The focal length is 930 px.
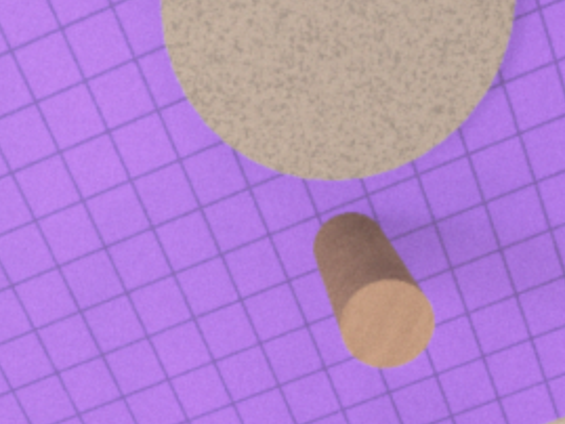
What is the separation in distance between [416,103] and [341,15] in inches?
1.27

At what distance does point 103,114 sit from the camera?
0.863 ft

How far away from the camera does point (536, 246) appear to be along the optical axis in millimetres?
281

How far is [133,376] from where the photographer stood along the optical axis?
28.2 cm

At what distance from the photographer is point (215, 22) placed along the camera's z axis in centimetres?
25.5

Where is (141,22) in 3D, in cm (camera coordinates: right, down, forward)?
(-3.9, -5.2, 25.8)

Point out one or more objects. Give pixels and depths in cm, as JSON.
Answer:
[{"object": "coaster", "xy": [337, 13], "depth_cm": 25.7}, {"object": "cylinder", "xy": [372, 292], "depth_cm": 21.1}]

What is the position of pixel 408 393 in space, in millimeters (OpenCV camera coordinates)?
(39, 57, 290)

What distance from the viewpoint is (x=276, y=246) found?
27.6cm

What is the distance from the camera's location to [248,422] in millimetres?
289

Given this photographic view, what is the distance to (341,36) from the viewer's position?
25.9 cm

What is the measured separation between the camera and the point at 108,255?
0.273 meters
